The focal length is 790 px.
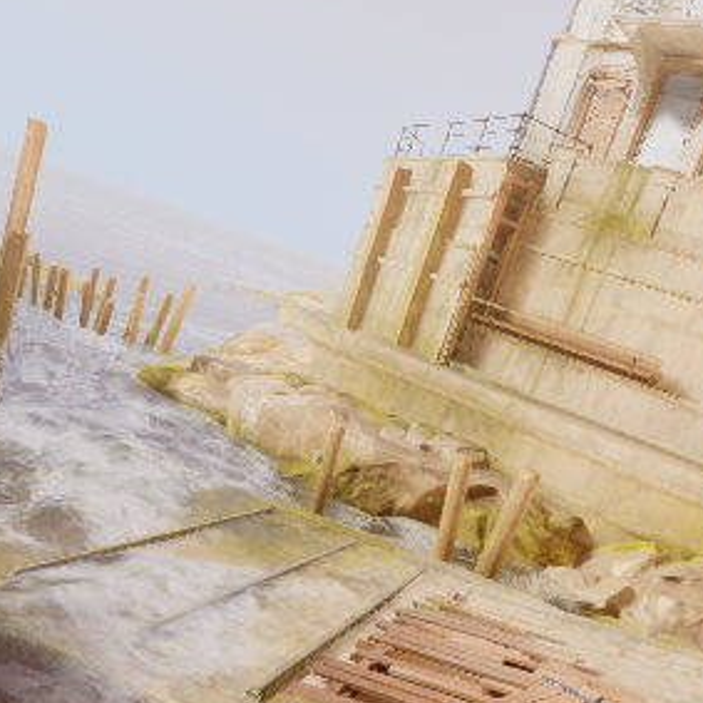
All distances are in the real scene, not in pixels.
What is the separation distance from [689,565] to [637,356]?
4.84 meters

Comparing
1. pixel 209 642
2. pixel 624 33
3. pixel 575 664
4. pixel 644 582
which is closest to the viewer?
pixel 209 642

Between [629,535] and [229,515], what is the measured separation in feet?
26.5

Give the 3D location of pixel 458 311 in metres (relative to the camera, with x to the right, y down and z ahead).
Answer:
(2.63, -0.80, 19.67)

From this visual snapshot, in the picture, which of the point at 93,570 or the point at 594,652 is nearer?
the point at 93,570

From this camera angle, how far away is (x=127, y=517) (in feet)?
38.2

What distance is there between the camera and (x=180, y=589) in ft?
31.7

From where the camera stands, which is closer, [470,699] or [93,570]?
[470,699]

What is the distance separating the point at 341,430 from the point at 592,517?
18.5ft

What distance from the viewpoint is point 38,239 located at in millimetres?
57092

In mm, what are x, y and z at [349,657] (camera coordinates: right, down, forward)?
(-25, 3629, 8894)

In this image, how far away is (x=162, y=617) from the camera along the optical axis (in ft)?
28.1

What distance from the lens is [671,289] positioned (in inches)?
691

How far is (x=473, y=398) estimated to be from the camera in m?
17.8

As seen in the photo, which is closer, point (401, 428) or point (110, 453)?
point (110, 453)

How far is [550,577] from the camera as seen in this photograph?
1484 cm

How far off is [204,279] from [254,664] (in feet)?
216

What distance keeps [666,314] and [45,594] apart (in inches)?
559

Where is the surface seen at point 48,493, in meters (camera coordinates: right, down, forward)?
(-4.49, 2.19, 11.83)

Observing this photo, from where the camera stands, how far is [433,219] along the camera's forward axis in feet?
70.0

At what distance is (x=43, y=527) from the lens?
1047 centimetres

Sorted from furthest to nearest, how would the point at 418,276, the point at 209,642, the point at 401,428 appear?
1. the point at 418,276
2. the point at 401,428
3. the point at 209,642

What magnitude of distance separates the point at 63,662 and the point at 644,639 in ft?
27.0
